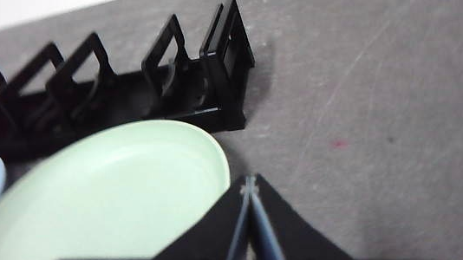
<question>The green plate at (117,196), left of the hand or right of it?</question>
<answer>left</answer>
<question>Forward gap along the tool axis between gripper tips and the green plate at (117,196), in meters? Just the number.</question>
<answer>0.157</answer>
